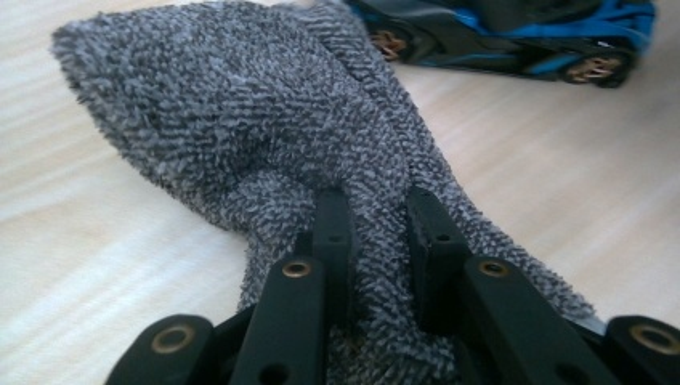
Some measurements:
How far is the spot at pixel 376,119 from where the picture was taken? About 0.095 m.
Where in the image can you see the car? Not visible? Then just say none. 512,40
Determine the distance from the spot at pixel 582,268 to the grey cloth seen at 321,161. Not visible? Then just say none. It comes to 0.119 m.
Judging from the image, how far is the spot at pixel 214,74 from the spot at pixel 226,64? Estimated: 0.004 m.
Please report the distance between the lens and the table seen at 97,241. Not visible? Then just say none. 0.118 m from the camera.
